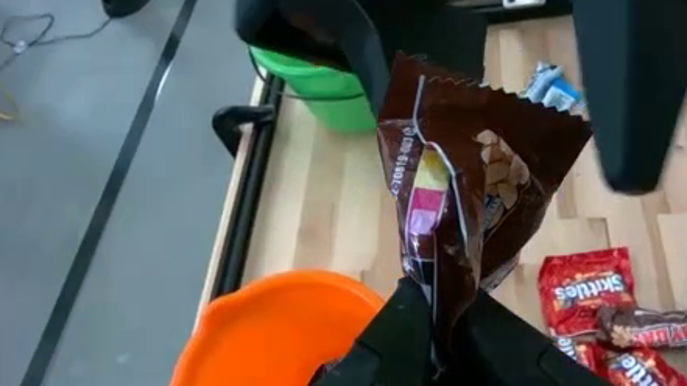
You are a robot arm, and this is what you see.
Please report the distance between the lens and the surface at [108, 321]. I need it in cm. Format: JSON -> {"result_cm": 160.2}
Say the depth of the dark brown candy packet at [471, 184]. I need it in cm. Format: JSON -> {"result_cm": 9.2}
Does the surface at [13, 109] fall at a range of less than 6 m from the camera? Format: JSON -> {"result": true}
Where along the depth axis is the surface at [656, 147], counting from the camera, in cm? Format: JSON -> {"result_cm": 8.1}
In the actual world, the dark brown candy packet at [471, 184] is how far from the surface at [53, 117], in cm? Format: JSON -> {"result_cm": 249.7}
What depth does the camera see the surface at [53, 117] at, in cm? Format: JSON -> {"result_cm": 224.4}
